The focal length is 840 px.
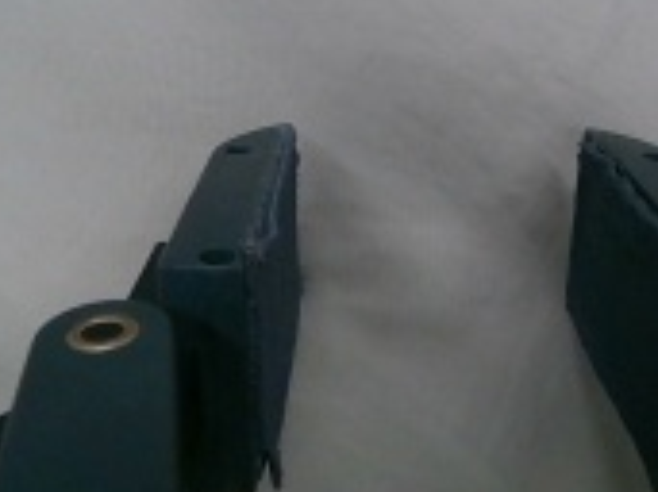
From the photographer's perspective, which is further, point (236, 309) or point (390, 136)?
point (390, 136)

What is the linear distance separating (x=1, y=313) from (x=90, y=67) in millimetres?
37

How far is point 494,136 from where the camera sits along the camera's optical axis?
0.107m

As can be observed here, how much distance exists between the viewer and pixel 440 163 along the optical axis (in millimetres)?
107

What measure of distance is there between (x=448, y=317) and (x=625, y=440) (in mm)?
24

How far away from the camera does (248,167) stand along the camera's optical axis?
9.3 cm

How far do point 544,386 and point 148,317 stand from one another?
4.7 centimetres

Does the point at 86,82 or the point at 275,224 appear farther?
the point at 86,82

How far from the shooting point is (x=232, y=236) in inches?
3.12

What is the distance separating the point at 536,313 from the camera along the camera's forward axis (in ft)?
0.326

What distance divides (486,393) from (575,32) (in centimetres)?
5.2

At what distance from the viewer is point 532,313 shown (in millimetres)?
99

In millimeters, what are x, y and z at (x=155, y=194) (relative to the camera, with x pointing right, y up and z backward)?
(-22, 7, -107)

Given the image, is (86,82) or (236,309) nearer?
(236,309)

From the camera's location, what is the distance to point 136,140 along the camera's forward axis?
0.364 ft

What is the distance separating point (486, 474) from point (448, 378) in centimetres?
1.1

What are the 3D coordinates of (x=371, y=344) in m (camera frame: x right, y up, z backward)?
(0.005, -0.011, -0.099)

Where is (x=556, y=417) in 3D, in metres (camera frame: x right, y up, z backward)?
(0.026, -0.019, -0.095)

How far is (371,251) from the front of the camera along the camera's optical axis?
0.102 m

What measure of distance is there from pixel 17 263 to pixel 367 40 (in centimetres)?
5.5

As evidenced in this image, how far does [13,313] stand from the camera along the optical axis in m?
0.101
